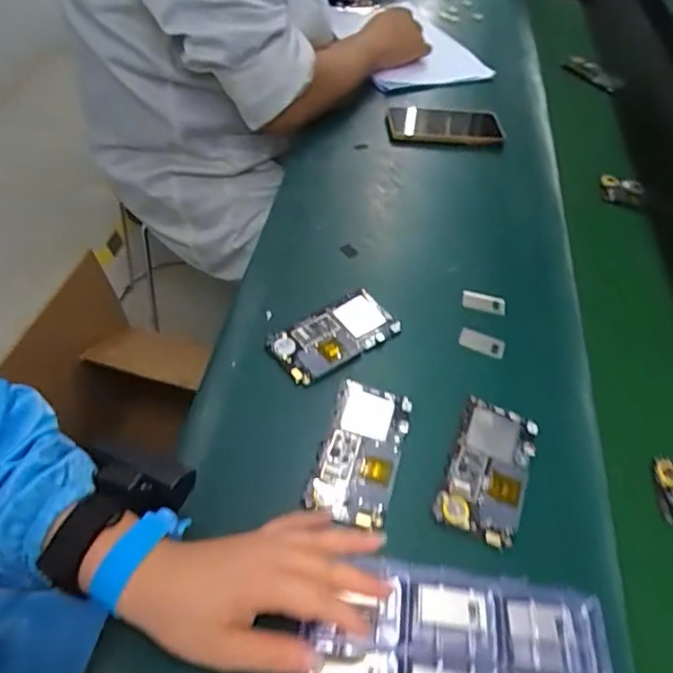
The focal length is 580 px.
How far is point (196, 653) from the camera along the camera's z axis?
0.33 m

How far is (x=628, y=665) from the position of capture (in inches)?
16.47

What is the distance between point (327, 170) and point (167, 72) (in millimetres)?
263

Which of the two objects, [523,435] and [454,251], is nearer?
[523,435]

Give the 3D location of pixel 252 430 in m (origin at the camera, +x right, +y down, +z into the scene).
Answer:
(-0.069, 0.077, 0.477)

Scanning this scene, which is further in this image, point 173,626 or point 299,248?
point 299,248

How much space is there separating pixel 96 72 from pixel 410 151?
1.519 ft

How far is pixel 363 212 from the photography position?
71.2cm

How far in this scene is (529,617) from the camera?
39.4 cm

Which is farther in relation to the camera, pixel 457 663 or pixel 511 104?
pixel 511 104

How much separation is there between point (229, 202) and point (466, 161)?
37.9cm

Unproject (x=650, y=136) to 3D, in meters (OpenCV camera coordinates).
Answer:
(0.653, -0.416, 1.205)

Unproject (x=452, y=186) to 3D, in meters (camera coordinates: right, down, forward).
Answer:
(0.151, -0.195, 0.755)

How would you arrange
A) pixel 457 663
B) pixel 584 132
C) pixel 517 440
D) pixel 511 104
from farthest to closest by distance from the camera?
1. pixel 584 132
2. pixel 511 104
3. pixel 517 440
4. pixel 457 663

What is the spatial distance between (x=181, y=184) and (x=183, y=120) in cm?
10.4

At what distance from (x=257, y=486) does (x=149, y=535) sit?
10.2cm

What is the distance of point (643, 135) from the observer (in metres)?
1.21

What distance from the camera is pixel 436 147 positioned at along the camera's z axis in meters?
0.82

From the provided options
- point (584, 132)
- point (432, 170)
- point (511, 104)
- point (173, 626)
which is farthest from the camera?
point (584, 132)

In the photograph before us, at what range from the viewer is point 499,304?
61.7cm

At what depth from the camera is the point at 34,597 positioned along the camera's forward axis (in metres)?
0.49

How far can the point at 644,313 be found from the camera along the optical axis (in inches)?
34.00

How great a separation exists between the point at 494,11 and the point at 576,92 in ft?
1.09
